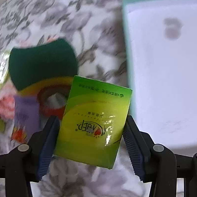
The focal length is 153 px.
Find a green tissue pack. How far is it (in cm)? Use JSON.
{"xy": [93, 122], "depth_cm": 10.0}
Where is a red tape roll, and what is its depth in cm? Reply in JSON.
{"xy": [53, 100], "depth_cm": 20.1}
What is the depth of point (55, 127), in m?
0.100
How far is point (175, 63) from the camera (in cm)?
17.6
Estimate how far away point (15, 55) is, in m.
0.200
